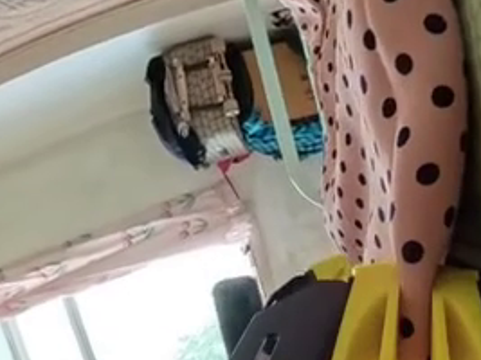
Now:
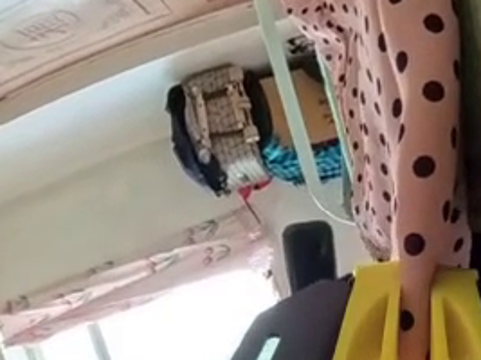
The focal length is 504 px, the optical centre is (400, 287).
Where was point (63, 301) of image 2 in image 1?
[39, 274]
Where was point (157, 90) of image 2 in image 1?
[136, 61]
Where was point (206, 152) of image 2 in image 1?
[185, 125]
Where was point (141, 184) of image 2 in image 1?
[118, 156]
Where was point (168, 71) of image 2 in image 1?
[148, 41]
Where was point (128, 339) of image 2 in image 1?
[104, 312]
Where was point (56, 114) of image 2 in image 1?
[33, 84]
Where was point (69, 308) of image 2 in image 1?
[44, 281]
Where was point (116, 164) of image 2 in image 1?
[93, 136]
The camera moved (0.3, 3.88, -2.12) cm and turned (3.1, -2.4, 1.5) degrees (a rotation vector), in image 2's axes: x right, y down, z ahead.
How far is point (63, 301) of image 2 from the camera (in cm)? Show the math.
In image 1: (39, 274)
Lens distortion: too large to triangulate
Estimated depth ≈ 285.1 cm
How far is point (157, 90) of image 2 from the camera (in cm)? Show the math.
In image 1: (136, 61)
Lens distortion: too large to triangulate
Estimated depth ≈ 223.0 cm
